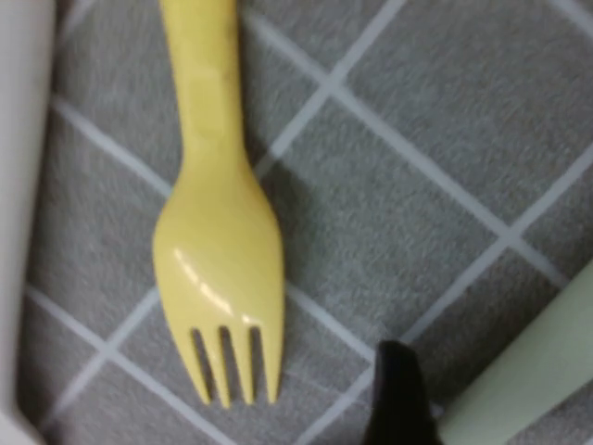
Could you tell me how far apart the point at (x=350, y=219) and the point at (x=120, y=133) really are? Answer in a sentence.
The point at (x=120, y=133) lies at a distance from the point at (x=350, y=219) of about 4.7 centimeters.
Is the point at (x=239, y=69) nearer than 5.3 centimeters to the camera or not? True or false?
false
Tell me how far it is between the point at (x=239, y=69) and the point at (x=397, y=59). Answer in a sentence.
The distance separating the point at (x=239, y=69) and the point at (x=397, y=59) is roughly 2.9 centimeters.
